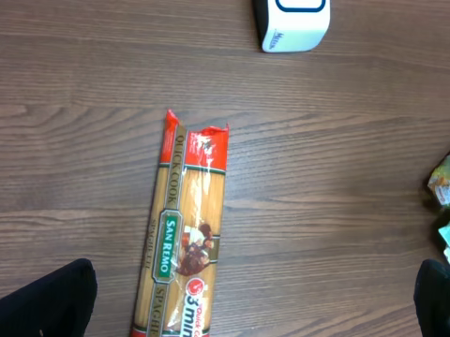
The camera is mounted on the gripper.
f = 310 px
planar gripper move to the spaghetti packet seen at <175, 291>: Left by 8.1 centimetres / down by 19.1 centimetres
